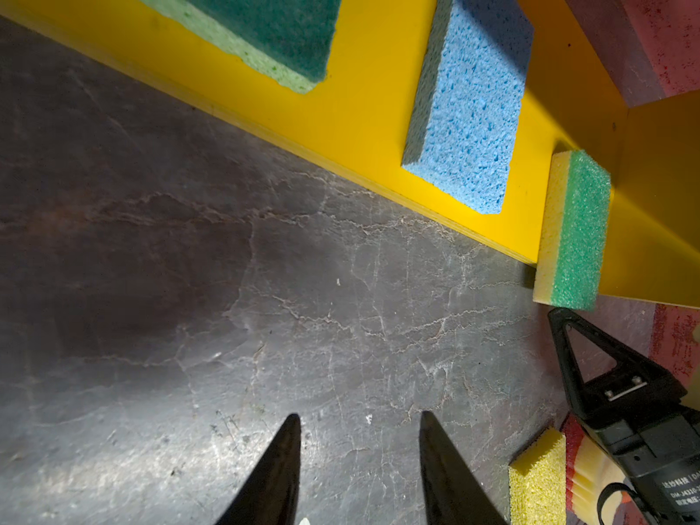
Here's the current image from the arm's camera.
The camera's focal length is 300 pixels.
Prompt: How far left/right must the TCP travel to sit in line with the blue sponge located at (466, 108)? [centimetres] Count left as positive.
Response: -6.1

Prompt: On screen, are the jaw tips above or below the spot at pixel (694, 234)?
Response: below

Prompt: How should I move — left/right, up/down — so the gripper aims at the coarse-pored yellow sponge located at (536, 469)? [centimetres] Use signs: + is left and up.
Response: -15.9, -18.6

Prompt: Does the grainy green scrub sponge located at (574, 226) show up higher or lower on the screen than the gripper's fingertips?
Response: higher

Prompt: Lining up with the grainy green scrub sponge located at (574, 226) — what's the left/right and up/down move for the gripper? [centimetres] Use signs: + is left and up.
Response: -17.4, +0.4

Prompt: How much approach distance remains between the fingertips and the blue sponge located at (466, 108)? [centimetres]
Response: 11.9

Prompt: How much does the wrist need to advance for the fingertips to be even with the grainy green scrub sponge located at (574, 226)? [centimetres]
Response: 15.9

